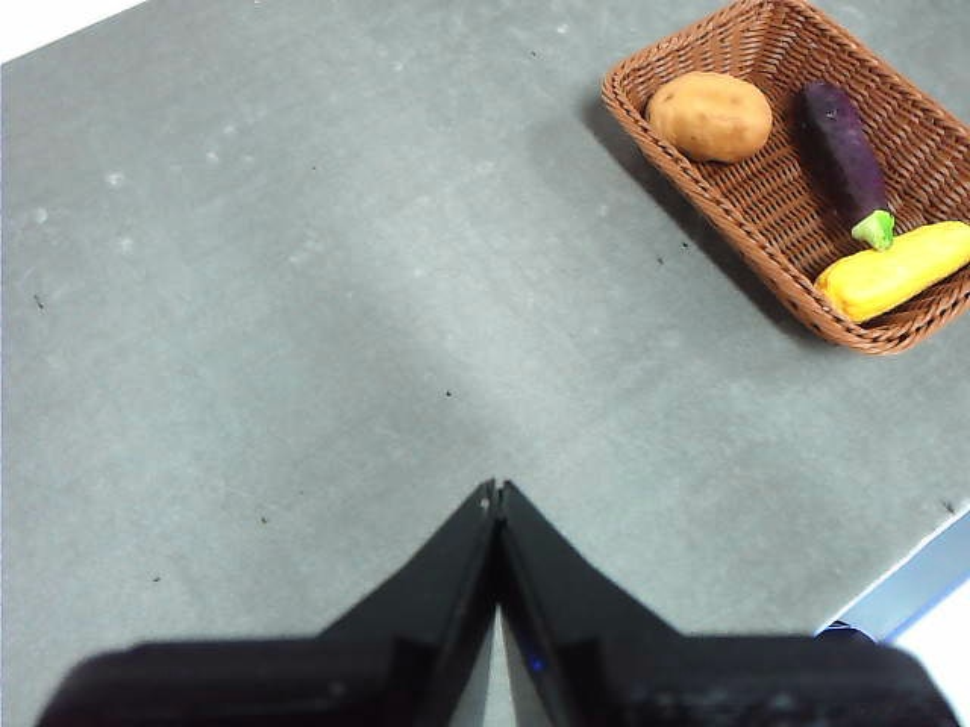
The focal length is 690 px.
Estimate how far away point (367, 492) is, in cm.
45.7
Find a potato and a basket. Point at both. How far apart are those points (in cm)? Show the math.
Potato: at (710, 114), depth ≈ 50.9 cm
Basket: at (728, 209), depth ≈ 47.1 cm
Offset across the image ≈ 7.9 cm
Depth offset = 50.9 − 47.1 = 3.8 cm
Straight-line distance = √(offset across the image² + depth offset²) = √(7.9² + 3.8²) = 8.8 cm
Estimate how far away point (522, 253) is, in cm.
53.4
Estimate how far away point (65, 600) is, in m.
0.43
